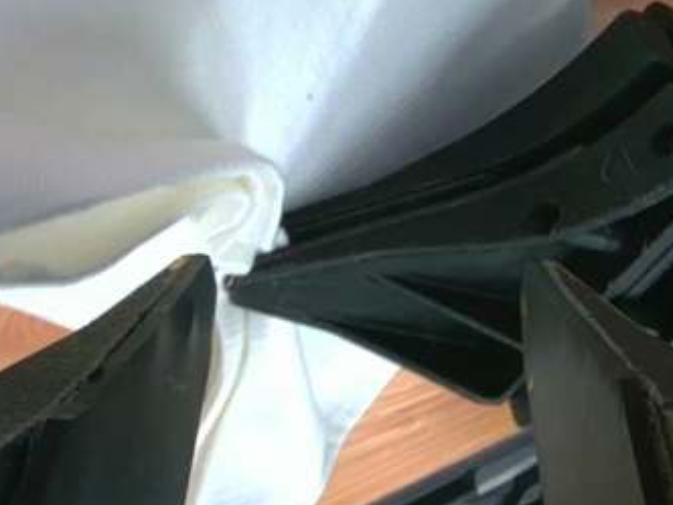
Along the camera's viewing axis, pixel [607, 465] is 0.096 metres out.
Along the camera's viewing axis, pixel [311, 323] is 0.237 metres out.
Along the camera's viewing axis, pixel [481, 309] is 0.228 metres out.
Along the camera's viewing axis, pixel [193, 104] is 0.193 metres out.
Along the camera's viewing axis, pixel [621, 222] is 0.202 metres out.
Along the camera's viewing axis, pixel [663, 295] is 0.212 metres out.
